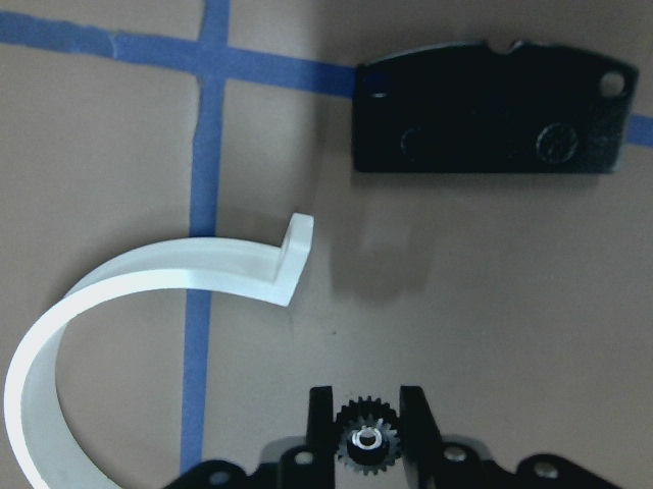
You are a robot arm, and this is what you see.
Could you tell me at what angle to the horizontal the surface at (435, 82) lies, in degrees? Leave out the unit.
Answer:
2
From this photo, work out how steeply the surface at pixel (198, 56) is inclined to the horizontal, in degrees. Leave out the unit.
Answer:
0
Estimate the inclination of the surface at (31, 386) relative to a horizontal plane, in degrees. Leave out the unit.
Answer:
86
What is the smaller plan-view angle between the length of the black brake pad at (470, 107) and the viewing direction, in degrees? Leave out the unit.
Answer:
90
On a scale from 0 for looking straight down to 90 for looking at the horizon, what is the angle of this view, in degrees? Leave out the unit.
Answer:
23
